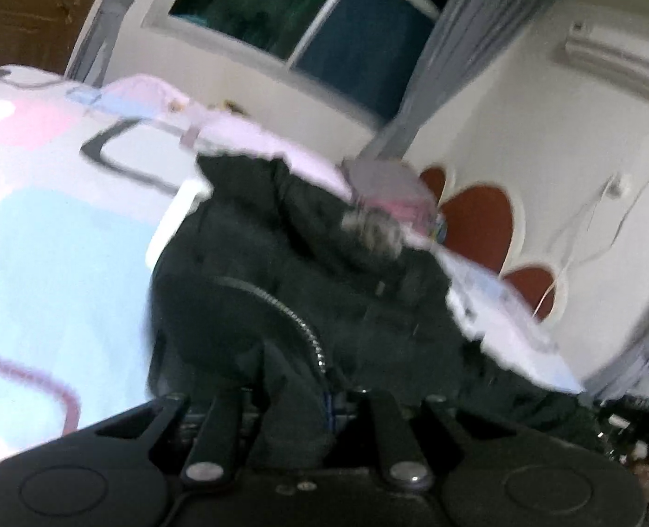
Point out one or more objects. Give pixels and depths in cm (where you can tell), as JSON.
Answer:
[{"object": "large black padded coat", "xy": [316, 273]}, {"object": "fur-trimmed hood", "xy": [371, 229]}, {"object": "bed", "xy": [37, 236], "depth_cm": 22.6}, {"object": "silver zipper", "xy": [318, 349]}, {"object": "red scalloped headboard", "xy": [478, 227], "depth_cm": 175.4}]

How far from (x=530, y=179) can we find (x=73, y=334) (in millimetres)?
2017

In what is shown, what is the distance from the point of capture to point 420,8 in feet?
5.53

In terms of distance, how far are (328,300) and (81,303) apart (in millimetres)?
227

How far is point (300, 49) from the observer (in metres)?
1.73

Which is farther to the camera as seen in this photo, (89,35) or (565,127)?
(565,127)

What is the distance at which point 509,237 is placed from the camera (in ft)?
5.17

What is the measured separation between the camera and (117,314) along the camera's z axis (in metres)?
0.23

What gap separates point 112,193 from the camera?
0.33 meters

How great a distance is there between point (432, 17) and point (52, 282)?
7.891 ft

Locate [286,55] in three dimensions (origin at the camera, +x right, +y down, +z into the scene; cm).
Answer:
(-20.6, -120.9, 173.8)

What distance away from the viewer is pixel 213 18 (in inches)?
58.31

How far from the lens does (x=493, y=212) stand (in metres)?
1.69

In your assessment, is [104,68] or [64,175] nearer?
[64,175]

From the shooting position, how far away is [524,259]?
1.48m

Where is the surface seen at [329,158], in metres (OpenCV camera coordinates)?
(0.035, -0.670, 2.135)

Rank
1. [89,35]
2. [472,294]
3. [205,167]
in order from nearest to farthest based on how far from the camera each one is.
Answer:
[205,167]
[472,294]
[89,35]
